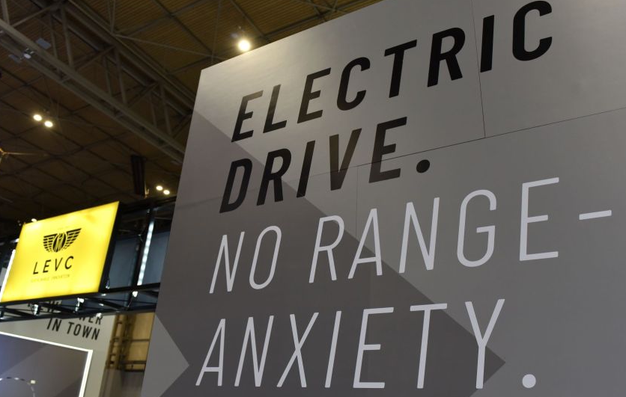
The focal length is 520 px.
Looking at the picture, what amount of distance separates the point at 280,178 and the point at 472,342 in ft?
3.73

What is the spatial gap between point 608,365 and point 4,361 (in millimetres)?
11171

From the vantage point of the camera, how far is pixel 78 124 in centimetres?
1140

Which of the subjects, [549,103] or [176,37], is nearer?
[549,103]

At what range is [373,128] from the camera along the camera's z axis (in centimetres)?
220

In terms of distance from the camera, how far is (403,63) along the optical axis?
225 cm

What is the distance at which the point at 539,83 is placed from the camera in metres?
1.85

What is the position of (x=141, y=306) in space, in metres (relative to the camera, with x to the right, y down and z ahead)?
(-2.40, 1.51, 7.29)

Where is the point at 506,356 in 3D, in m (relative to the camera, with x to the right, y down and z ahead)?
(0.57, 0.47, 1.55)

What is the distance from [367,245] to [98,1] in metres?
7.86

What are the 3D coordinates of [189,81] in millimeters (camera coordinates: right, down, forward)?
(-2316, -2196, 9810)

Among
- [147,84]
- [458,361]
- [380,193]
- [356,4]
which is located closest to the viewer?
[458,361]

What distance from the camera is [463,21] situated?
214 cm

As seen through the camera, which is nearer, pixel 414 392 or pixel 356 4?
pixel 414 392

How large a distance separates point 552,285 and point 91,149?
40.4 ft

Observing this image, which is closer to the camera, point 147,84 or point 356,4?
point 356,4

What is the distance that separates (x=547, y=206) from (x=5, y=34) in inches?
325

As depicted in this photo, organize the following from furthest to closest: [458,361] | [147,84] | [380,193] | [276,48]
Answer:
1. [147,84]
2. [276,48]
3. [380,193]
4. [458,361]

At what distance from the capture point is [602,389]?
54.7 inches

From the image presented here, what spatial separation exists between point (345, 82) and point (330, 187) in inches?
20.7

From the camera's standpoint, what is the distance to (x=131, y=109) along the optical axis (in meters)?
9.57

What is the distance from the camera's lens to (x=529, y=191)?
5.65 ft

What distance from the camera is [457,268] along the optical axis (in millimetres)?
1748
